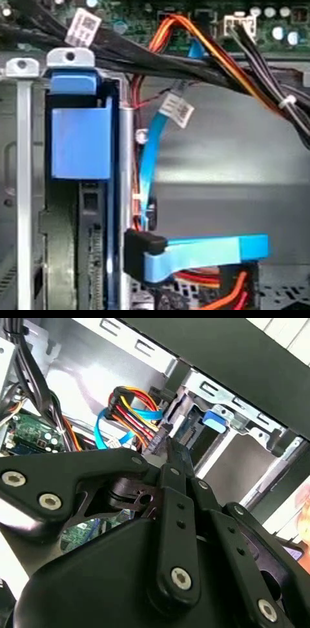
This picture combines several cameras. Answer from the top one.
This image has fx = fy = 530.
**Question:** So how far away from us is the spot at x=190, y=140 in this picture? Answer in centimetres. Tell me briefly.
**Answer:** Somewhere near 35.1 centimetres.

**Question:** What's the camera depth reading for the disk near x=74, y=265? Answer in centimetres. Tell me briefly.
**Answer:** That's 20.1 centimetres.

**Question:** please estimate depth for the spot at x=110, y=292
Answer in centimetres. Tell me briefly.
**Answer:** Around 20.7 centimetres.

